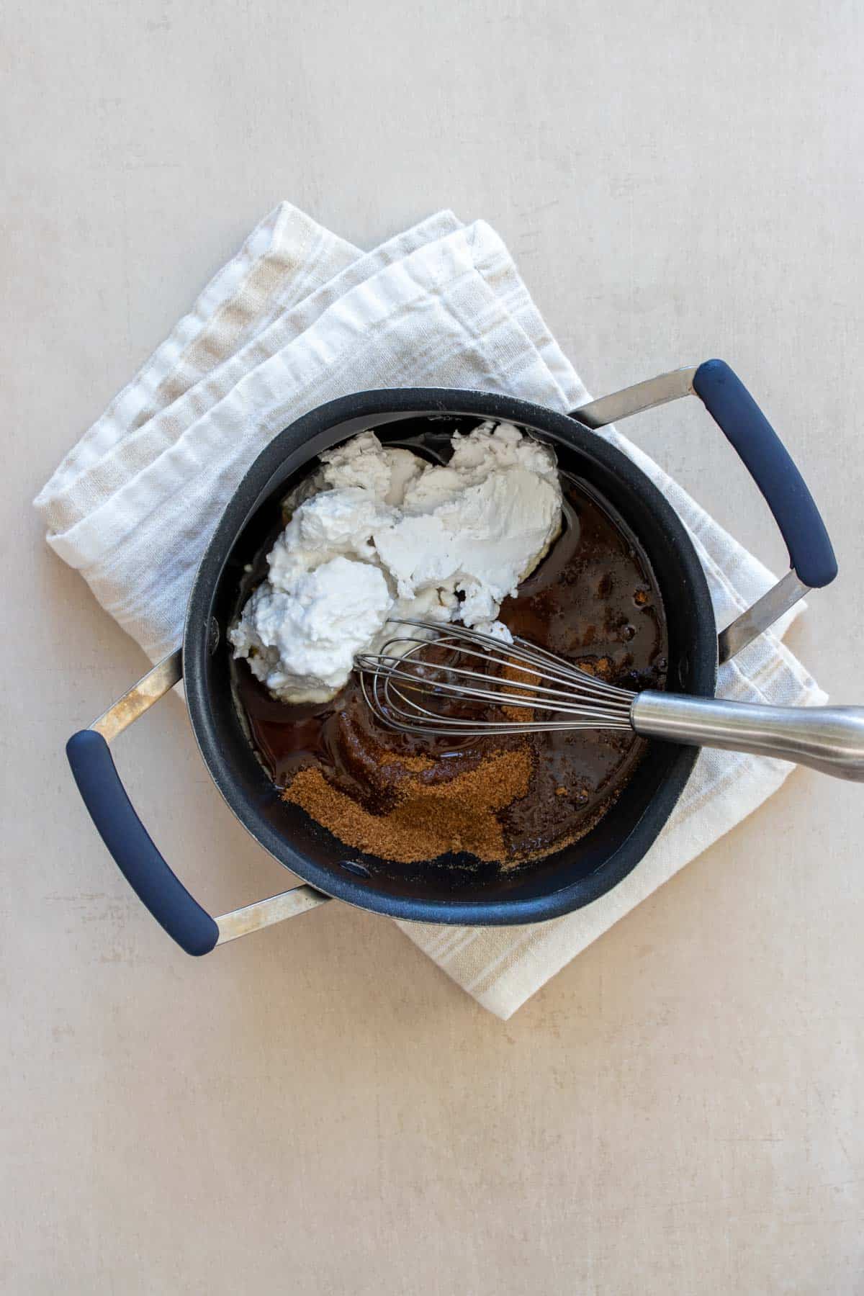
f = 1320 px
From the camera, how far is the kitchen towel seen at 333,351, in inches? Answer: 20.8 inches
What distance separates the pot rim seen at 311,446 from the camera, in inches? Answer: 20.0 inches
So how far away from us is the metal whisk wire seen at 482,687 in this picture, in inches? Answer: 20.9 inches
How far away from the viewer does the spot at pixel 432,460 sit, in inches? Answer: 20.9 inches
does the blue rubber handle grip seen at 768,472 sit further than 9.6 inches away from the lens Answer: yes
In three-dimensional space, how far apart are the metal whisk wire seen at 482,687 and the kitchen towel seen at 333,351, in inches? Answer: 5.8 inches
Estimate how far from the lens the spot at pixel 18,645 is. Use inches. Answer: 22.1 inches
